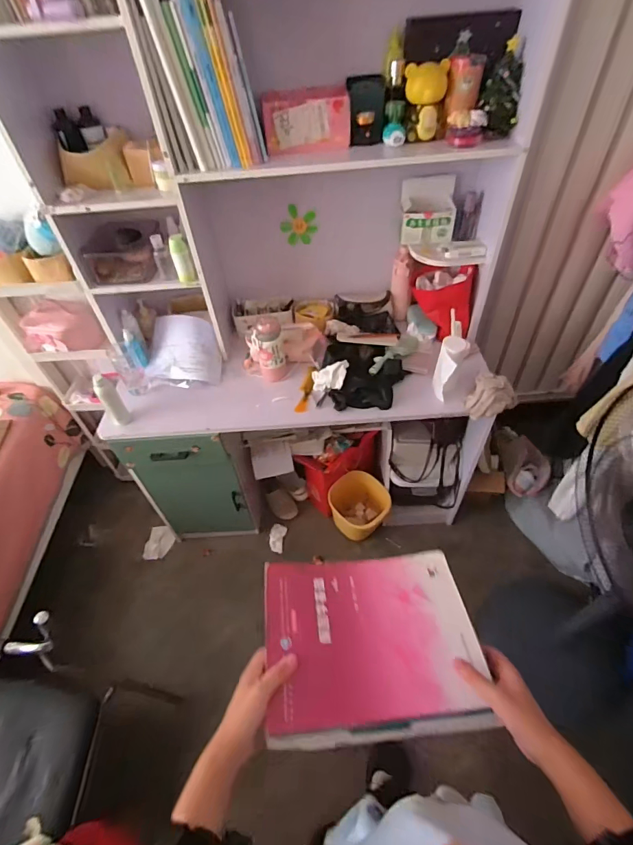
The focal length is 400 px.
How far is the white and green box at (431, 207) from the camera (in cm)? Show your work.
Endpoints: (428, 176), (428, 246)
Real size: about 20.3 cm
Size in pixels = 246 - 176 = 70 px
Distance from the camera = focal length * real size / size in pixels = 400 * 20.3 / 70 = 116.0 cm
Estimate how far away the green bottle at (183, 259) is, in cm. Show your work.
Endpoints: (174, 234), (190, 283)
Real size: about 14.3 cm
Size in pixels = sqrt((190 - 174)^2 + (283 - 234)^2) = 52 px
Distance from the camera = focal length * real size / size in pixels = 400 * 14.3 / 52 = 110.0 cm
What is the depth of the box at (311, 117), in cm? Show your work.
Endpoints: (262, 120), (350, 120)
Real size: about 21.8 cm
Size in pixels = 350 - 262 = 88 px
Distance from the camera = focal length * real size / size in pixels = 400 * 21.8 / 88 = 99.1 cm
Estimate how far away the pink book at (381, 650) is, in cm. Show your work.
Endpoints: (266, 650), (482, 651)
Real size: about 28.9 cm
Size in pixels = sqrt((482 - 266)^2 + (651 - 650)^2) = 216 px
Distance from the camera = focal length * real size / size in pixels = 400 * 28.9 / 216 = 53.5 cm
